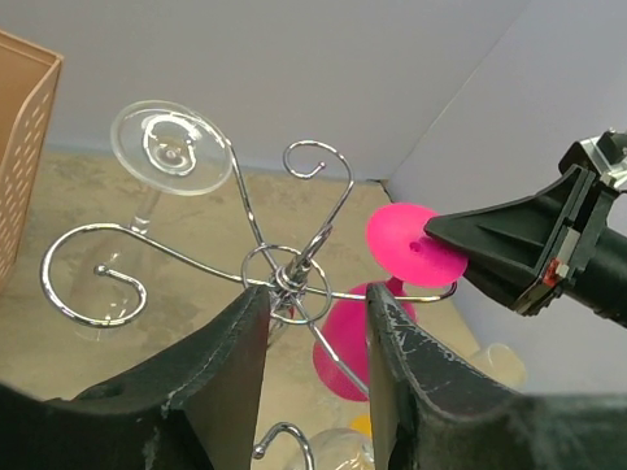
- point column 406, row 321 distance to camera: 11.1cm
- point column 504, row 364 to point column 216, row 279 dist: 38.4cm
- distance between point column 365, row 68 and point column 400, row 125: 18.5cm
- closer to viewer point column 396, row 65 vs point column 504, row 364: Point column 504, row 364
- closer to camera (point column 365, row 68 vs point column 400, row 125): Point column 365, row 68
